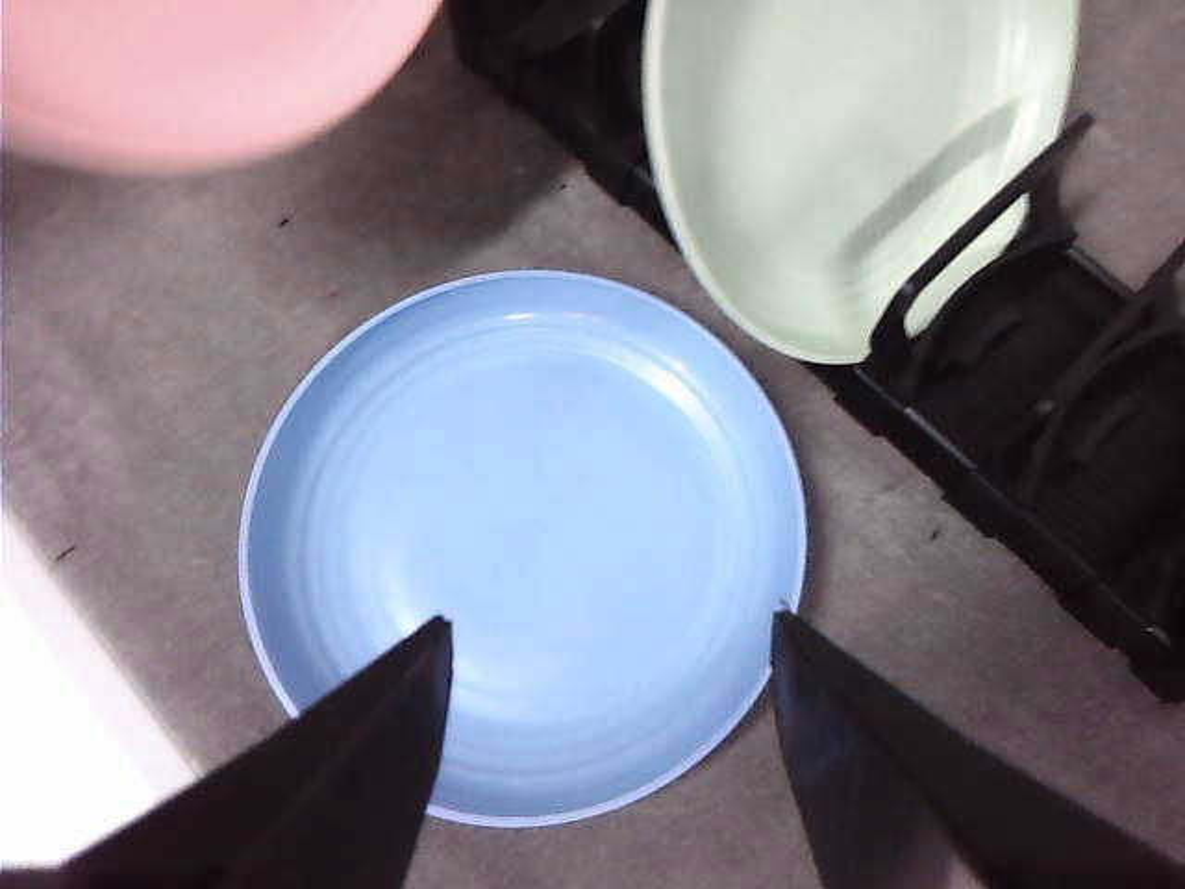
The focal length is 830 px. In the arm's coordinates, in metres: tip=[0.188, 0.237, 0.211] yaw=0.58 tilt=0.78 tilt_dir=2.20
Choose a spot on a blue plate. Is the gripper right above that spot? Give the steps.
Blue plate: pixel (528, 536)
Where the gripper would land: (630, 732)
Gap right in the picture ≈ -0.038 m
Gap up in the picture ≈ 0.070 m
Picture right, in the arm's axes = (cos(yaw), sin(yaw)) = (cos(0.58), sin(0.58)) = (0.836, 0.548)
Picture up, in the arm's axes = (-sin(yaw), cos(yaw)) = (-0.548, 0.836)
Move = gap right × picture right + gap up × picture up = -0.038 × (0.836, 0.548) + 0.070 × (-0.548, 0.836) = (-0.070, 0.038) m
New position = tip + move = (0.188, 0.237) + (-0.070, 0.038) = (0.118, 0.275) m
Distance to move = √((-0.070)² + 0.038²) = 0.080 m
Lined up (within 0.02 m)? 0.080 ≥ 0.02, so no
